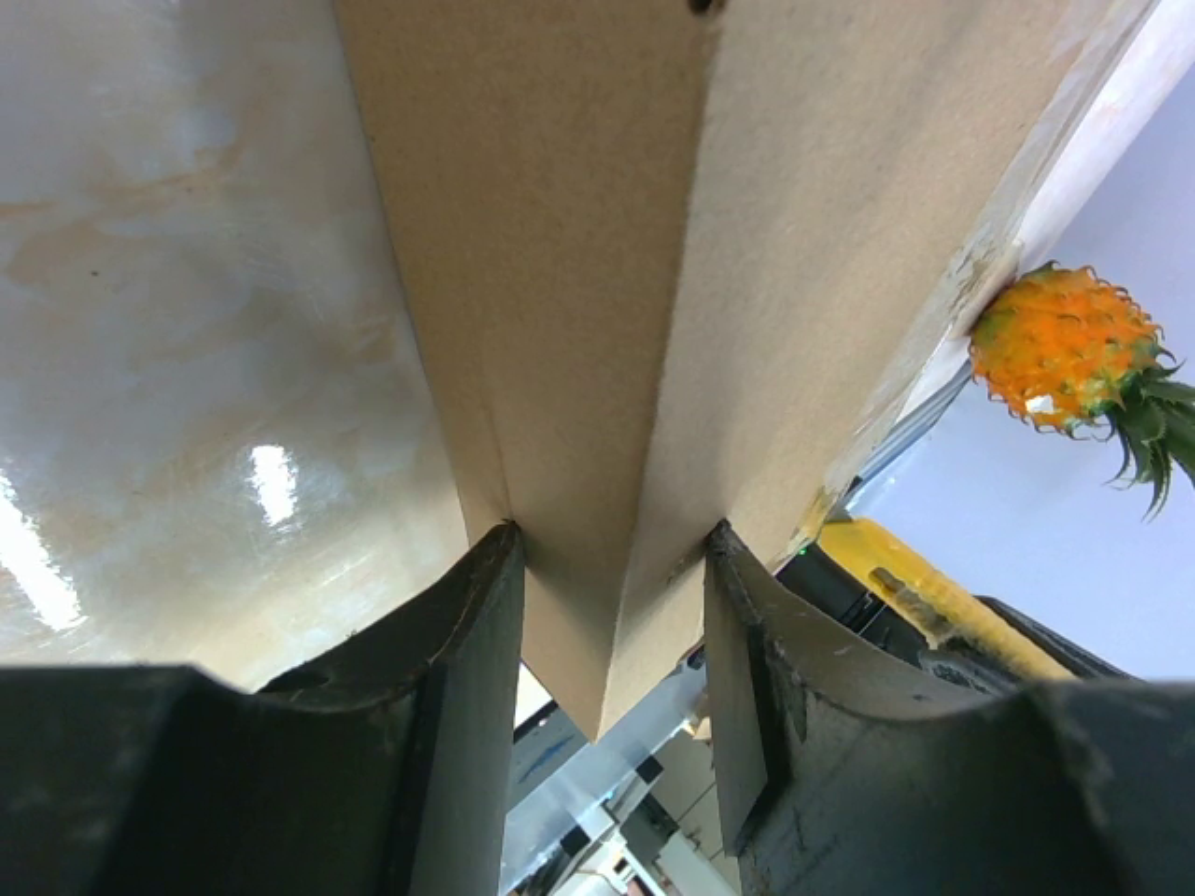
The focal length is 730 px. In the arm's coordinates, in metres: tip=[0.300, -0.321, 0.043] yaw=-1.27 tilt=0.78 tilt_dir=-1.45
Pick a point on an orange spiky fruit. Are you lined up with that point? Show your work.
Orange spiky fruit: pixel (1065, 346)
Spot straight below the gripper: (611, 543)
Offset right in the image ≈ 0.374 m
Offset up in the image ≈ -0.224 m (measured in the arm's xy plane; from this camera angle, the point appears above the landing spot)
Image right, in the arm's axes = (cos(yaw), sin(yaw)) = (cos(-1.27), sin(-1.27)) = (0.296, -0.955)
Image up, in the arm's axes = (-sin(yaw), cos(yaw)) = (0.955, 0.296)
Move = offset right × image right + offset up × image up = 0.374 × (0.296, -0.955) + (-0.224) × (0.955, 0.296) = (-0.103, -0.423) m
New position = tip + move = (0.300, -0.321) + (-0.103, -0.423) = (0.197, -0.744) m
Length of the move = √((-0.103)² + (-0.423)²) = 0.435 m
Lined up (within 0.02 m)? 0.435 ≥ 0.02, so no
